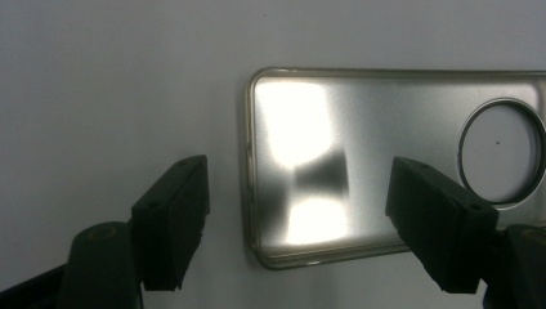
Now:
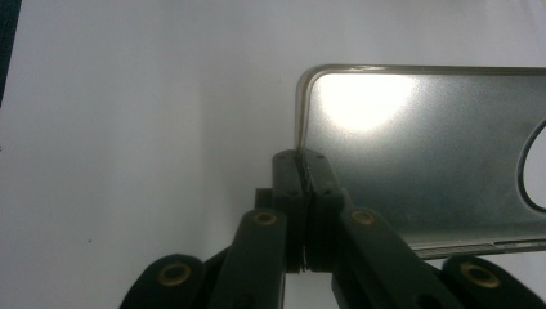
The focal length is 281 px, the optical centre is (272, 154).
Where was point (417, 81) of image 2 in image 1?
moved
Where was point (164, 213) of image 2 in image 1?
[75, 145]
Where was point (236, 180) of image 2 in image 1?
[176, 90]
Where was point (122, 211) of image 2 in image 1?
[13, 149]
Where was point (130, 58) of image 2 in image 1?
out of view
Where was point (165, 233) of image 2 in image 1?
[83, 173]
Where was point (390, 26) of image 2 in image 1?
out of view
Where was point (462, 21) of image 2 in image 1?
out of view
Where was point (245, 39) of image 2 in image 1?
out of view
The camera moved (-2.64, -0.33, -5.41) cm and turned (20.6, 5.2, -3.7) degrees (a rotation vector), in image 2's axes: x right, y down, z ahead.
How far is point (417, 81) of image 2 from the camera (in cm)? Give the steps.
Same point in image 1: it moved, so can't triangulate
Depth ≈ 9.1 cm
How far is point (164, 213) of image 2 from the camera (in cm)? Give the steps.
Same point in image 1: (75, 145)
Lens distortion: small
Without the rotation = (75, 145) rotated by (-20.6, -5.2, 3.7) degrees = (21, 237)
Disparity in x = 21 − 164 = -143 px
Pixels from centre = 21 − 272 = -251 px
Depth = (focal length × move right − pixels from centre × move ahead) / disparity = (281 × (-2.64) − (-251) × (-5.41)) / (-143) = (-741.84 − 1357.91) / (-143) = -2099.75 / (-143) = 14.7 cm
